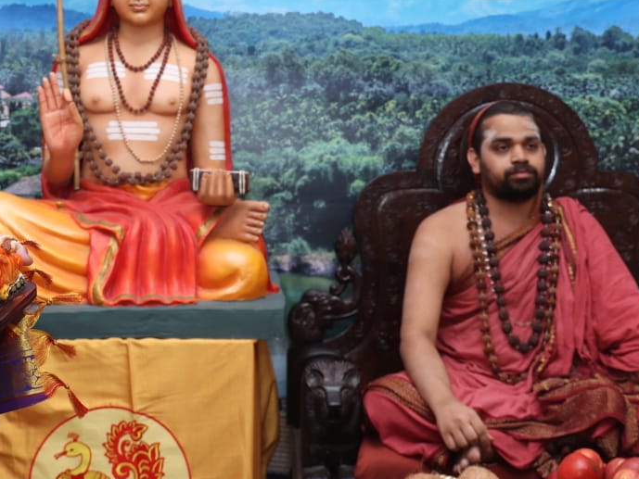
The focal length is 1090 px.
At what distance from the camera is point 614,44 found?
4.63 m

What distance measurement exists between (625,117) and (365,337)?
1.53 m

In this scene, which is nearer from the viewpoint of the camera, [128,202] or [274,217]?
[128,202]

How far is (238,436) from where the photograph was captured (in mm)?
3631

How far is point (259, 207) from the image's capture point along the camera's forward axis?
3890mm

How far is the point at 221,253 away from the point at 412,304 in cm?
69

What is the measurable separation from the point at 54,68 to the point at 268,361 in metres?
1.32

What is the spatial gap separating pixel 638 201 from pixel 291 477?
1663mm

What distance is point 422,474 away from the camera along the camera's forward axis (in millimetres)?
2931

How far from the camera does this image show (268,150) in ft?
15.2

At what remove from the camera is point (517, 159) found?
387 centimetres

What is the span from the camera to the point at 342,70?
4626mm

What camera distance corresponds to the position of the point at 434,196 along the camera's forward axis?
4.13 m

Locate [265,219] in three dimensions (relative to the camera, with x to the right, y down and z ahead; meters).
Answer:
(-0.21, -0.08, 4.25)

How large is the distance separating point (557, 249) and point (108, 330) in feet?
5.21

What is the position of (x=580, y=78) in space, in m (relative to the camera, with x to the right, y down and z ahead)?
(1.10, -0.68, 4.66)

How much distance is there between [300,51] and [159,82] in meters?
0.84

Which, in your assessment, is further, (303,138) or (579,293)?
(303,138)

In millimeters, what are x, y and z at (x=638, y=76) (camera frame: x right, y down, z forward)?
(1337, -688, 4657)

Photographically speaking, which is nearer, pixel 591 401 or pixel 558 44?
pixel 591 401

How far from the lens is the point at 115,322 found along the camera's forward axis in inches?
142
